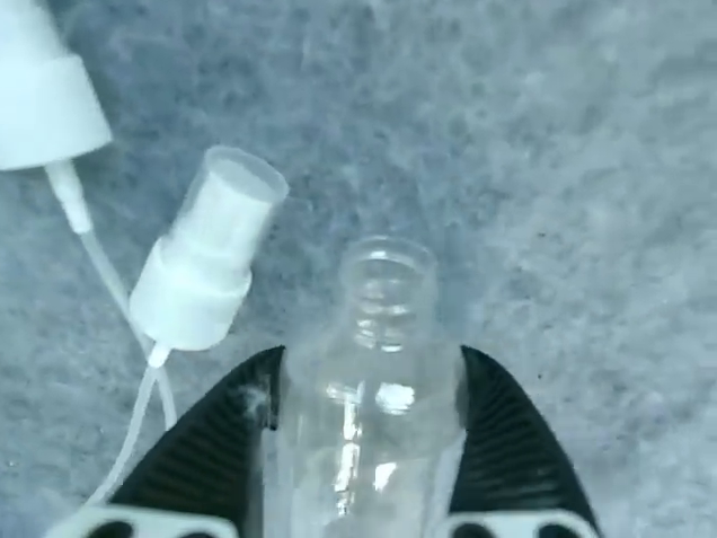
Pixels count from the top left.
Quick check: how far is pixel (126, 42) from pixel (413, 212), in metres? I'd say 0.067 m.
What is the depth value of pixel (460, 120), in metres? Roughly 0.100 m from the viewpoint.
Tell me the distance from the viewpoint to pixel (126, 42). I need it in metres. Somewhere near 0.101 m.
